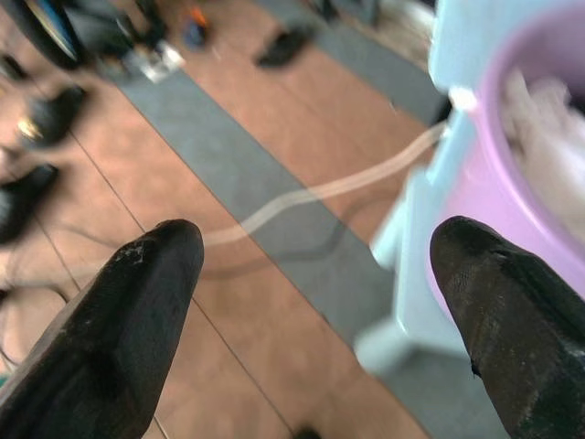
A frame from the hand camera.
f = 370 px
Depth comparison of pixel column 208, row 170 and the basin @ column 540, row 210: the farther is pixel column 208, row 170.
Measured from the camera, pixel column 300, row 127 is 98.5 centimetres away.
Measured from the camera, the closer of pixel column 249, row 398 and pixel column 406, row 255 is pixel column 406, row 255.
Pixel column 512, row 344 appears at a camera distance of 6.8 centimetres.
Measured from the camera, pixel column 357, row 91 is 102.6 centimetres away.
